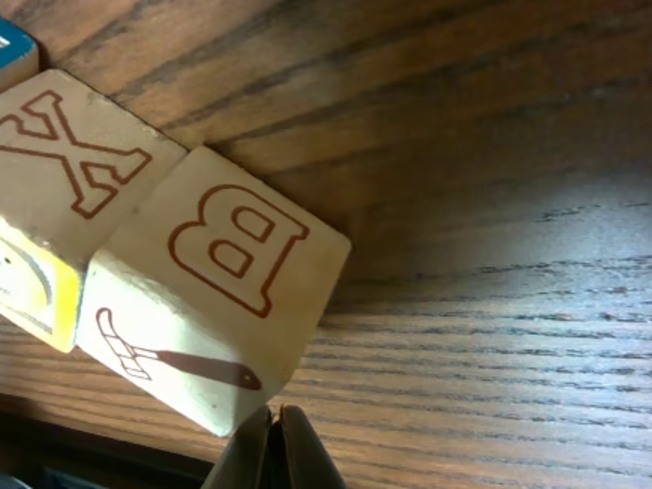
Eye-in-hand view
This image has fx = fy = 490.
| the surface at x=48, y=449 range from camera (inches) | 9 |
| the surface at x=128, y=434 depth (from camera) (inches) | 8 |
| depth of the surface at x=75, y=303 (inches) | 3 |
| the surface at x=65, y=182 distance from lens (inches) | 3 |
